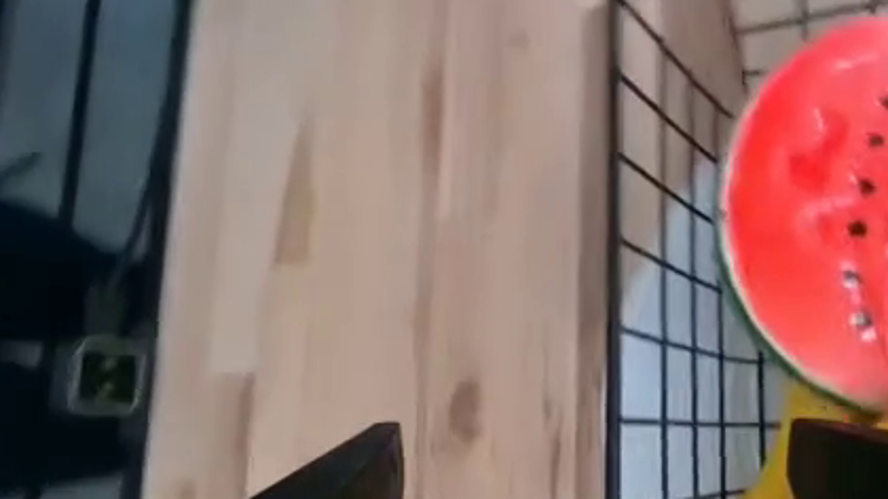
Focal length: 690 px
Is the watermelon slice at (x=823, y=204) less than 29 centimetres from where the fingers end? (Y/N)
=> Y
